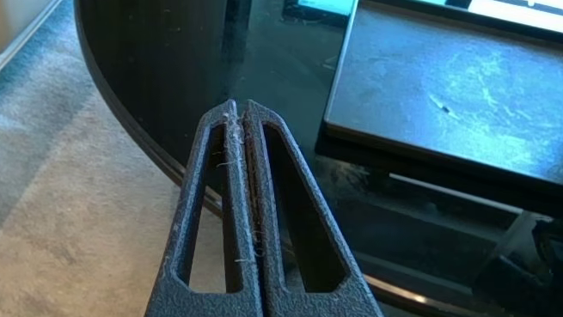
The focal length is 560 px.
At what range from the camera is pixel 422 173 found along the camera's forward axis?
0.53m

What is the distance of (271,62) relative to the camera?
23.67 inches

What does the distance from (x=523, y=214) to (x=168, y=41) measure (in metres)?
0.38

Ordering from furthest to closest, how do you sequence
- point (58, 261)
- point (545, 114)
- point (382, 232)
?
point (58, 261)
point (545, 114)
point (382, 232)

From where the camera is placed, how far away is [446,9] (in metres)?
0.69

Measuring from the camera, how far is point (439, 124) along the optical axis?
56.9 centimetres

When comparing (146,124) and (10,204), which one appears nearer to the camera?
(146,124)

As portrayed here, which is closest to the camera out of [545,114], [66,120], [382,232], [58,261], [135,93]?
[382,232]

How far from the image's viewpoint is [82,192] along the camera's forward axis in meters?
0.99

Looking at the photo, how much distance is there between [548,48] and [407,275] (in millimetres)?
370

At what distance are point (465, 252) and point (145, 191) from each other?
0.66 metres

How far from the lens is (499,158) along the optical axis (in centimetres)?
55.0

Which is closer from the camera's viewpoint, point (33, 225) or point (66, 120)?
point (33, 225)

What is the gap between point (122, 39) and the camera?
58.4 cm

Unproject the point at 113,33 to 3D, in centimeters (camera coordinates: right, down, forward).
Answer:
(-18.3, -13.6, 59.0)

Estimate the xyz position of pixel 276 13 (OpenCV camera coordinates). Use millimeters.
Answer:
(-9, -170, 665)

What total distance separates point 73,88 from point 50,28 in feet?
0.75

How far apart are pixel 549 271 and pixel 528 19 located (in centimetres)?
37.6

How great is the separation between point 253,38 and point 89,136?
1.898 feet

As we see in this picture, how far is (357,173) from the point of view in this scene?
0.52 meters

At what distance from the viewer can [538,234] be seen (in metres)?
0.50

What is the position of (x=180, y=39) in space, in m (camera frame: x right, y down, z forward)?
(-0.111, -0.129, 0.601)
